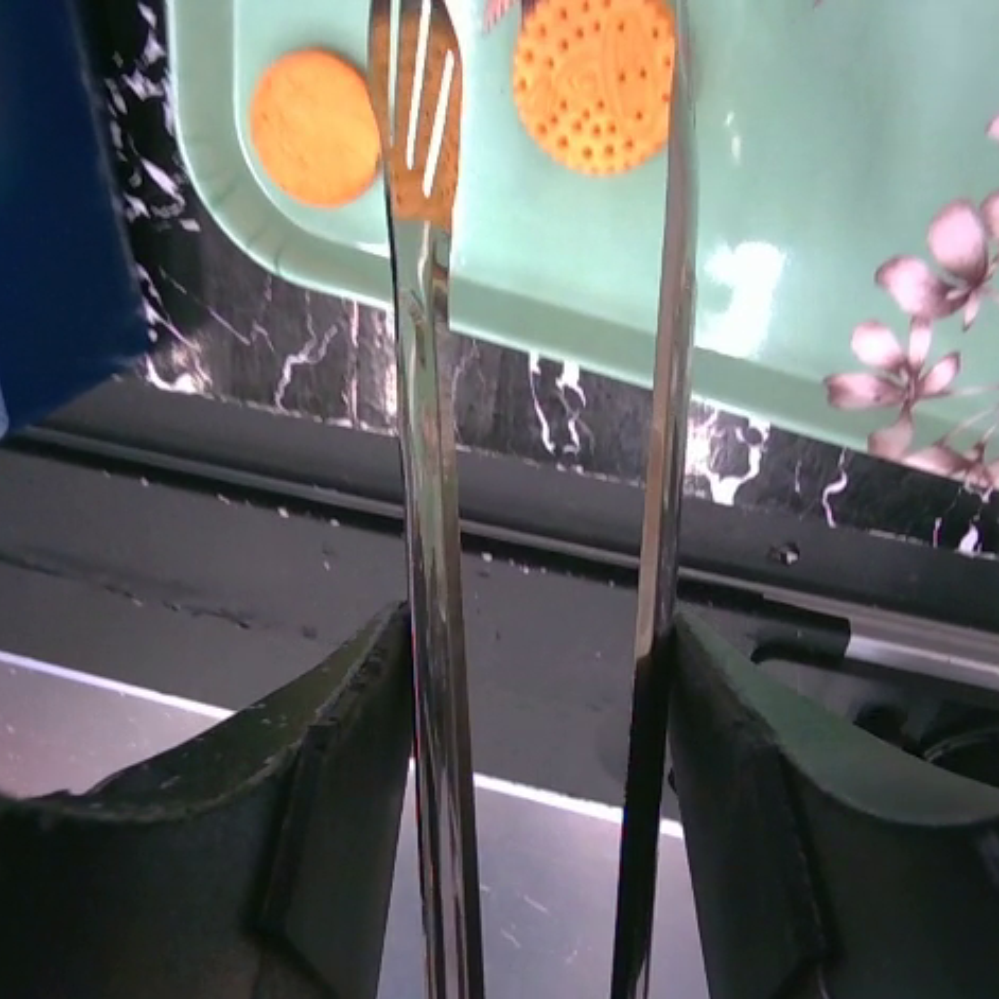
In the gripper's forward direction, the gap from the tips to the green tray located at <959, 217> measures 12.8 cm.
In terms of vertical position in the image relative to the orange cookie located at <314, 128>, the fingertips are further down.
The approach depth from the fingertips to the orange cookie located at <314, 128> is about 16.6 cm.
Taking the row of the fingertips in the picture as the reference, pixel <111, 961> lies below it.
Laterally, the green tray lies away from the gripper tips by 11.5 cm right.
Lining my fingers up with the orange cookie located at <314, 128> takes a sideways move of 6.8 cm left.
